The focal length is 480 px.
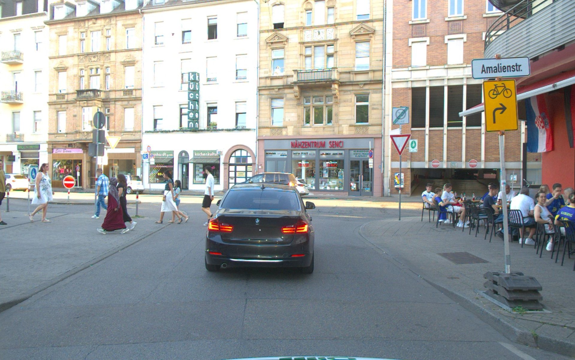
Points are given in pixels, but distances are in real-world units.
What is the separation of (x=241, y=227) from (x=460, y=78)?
3234cm

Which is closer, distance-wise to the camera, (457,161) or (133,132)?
(457,161)

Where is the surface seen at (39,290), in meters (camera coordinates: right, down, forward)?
(-3.52, 1.51, 6.74)

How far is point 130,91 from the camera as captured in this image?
45.6m

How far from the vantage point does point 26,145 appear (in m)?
50.4

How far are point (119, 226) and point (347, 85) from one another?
92.1 ft

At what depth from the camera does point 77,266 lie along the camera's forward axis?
8.54 meters

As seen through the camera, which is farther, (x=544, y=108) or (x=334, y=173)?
(x=334, y=173)

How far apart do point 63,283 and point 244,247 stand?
2.82 meters

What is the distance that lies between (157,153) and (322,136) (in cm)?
1599

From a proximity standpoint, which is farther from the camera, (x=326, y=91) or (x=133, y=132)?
(x=133, y=132)

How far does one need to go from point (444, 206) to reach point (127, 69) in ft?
128

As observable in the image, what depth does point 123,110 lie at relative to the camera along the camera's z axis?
4601cm

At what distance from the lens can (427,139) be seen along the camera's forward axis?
36311 mm

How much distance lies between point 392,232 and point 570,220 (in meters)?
5.78

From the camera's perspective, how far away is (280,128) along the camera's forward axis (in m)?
40.5

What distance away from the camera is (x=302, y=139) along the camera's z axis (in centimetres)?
3977

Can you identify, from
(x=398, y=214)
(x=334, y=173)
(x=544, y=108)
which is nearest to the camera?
(x=544, y=108)

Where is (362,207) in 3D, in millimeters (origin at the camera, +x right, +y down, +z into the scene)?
(3441, 1410, 23572)

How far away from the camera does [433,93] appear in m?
40.1

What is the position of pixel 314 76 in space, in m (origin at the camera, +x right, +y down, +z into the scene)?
(1.75, -7.66, 38.55)

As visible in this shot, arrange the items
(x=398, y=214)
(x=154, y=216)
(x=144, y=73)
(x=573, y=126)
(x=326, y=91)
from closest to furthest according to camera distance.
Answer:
(x=573, y=126), (x=154, y=216), (x=398, y=214), (x=326, y=91), (x=144, y=73)

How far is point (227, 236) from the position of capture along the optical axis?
7.14 metres
